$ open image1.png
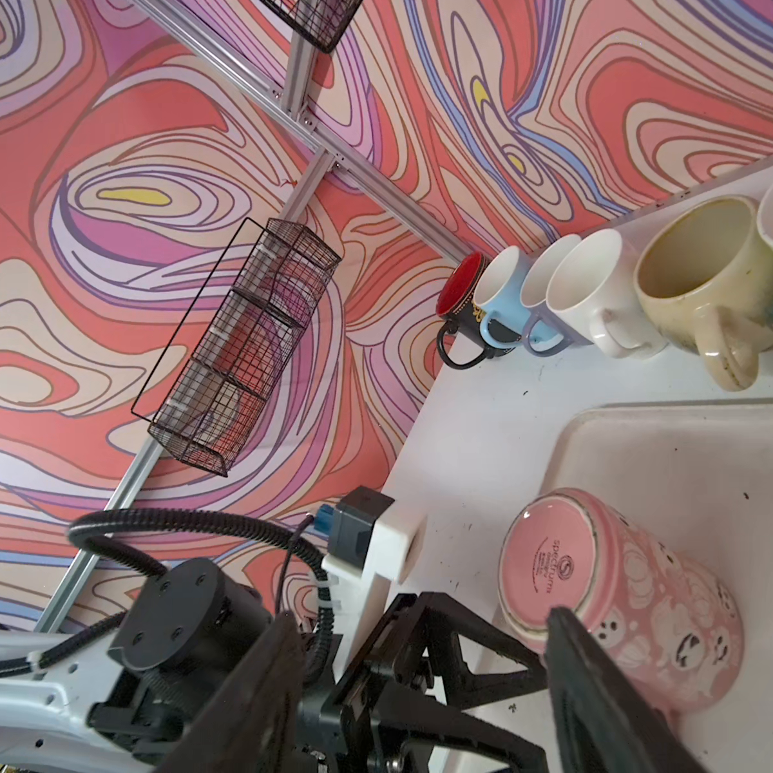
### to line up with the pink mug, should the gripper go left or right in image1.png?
Right.

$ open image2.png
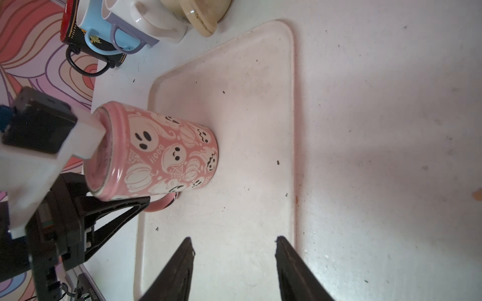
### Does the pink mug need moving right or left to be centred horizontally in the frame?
Right.

